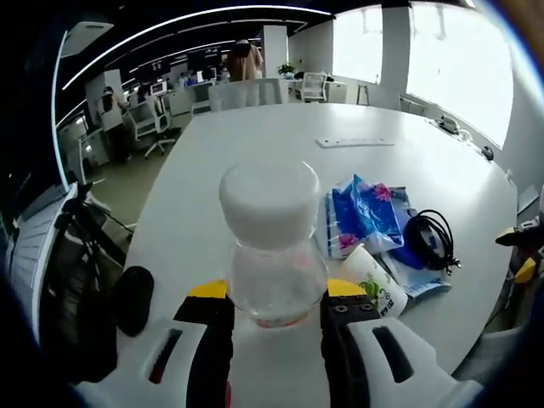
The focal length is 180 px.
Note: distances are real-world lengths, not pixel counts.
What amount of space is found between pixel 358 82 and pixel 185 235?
4009 mm

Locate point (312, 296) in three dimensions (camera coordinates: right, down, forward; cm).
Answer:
(1.6, 4.2, 7.3)

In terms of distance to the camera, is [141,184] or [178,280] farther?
[141,184]

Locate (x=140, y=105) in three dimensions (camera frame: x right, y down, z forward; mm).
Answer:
(-1953, -1387, 1719)

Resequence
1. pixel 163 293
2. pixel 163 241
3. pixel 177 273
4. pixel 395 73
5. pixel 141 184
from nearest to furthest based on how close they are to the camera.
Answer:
pixel 163 293, pixel 177 273, pixel 163 241, pixel 141 184, pixel 395 73

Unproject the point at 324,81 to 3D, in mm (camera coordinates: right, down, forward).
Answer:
(856, -2224, 2656)

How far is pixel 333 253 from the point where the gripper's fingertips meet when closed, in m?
0.124

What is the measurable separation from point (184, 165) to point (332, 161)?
36.9 cm

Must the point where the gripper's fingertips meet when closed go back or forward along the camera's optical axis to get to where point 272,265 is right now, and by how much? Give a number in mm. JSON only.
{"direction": "back", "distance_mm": 59}

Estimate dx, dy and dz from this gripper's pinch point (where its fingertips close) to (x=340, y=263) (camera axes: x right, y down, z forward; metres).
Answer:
(0.083, 0.026, 0.086)

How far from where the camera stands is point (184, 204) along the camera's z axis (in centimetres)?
30.0

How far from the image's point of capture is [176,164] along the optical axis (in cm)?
41.8

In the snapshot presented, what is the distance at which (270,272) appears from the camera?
0.217 feet

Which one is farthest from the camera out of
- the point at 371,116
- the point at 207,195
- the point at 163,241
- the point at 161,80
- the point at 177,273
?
the point at 161,80

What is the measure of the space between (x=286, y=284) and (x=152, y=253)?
9.85 inches

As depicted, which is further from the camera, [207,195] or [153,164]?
[153,164]

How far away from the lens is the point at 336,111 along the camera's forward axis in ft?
2.529

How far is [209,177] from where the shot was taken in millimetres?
361

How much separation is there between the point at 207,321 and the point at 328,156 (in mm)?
417

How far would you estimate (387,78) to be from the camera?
2.089m

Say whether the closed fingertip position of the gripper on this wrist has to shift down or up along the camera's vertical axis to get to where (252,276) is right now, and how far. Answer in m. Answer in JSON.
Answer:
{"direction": "up", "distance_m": 0.021}

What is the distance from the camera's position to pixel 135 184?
5.544ft

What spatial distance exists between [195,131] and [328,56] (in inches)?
178.52

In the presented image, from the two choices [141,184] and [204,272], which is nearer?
[204,272]

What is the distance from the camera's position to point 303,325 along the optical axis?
0.156 meters

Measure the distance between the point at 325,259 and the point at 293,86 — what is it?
3.677 m

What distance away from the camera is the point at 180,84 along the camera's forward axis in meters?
2.292
